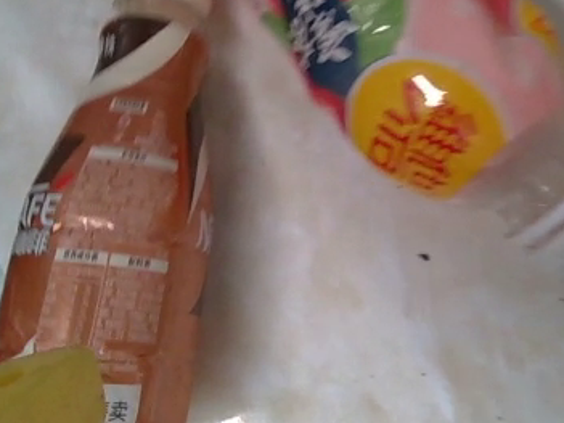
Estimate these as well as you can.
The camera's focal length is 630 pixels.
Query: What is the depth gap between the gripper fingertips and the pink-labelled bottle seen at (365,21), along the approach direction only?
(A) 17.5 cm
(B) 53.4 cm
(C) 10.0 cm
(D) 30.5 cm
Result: (C) 10.0 cm
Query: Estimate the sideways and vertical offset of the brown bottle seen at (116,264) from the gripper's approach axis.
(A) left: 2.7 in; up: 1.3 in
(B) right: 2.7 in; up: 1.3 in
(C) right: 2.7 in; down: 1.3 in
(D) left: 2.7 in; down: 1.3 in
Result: (D) left: 2.7 in; down: 1.3 in
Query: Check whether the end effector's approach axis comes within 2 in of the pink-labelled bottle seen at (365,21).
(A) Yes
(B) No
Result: (A) Yes
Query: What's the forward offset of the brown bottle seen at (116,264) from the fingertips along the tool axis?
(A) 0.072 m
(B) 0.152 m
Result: (A) 0.072 m
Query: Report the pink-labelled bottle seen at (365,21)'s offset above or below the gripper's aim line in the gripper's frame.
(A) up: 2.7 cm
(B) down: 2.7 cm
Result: (A) up: 2.7 cm
